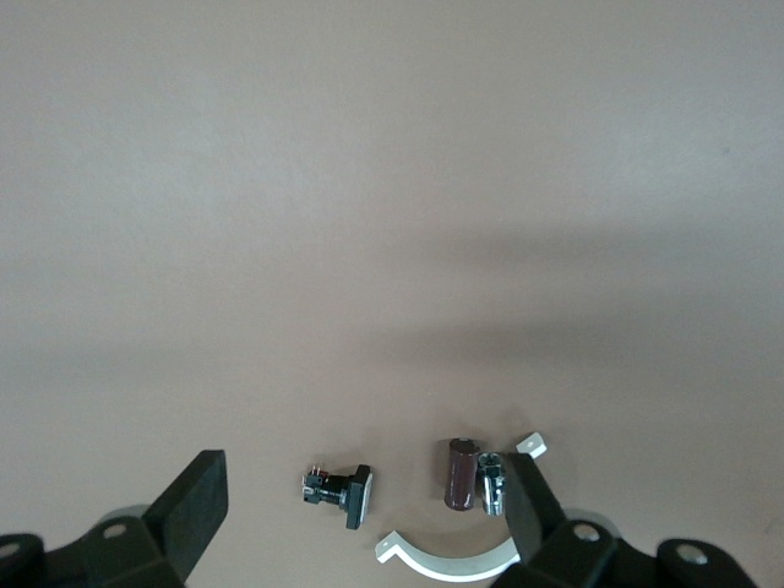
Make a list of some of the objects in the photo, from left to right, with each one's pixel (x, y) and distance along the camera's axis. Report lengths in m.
1. dark brown cylinder: [459, 491], 0.443 m
2. silver metal cylinder: [490, 468], 0.448 m
3. white curved handle: [493, 562], 0.471 m

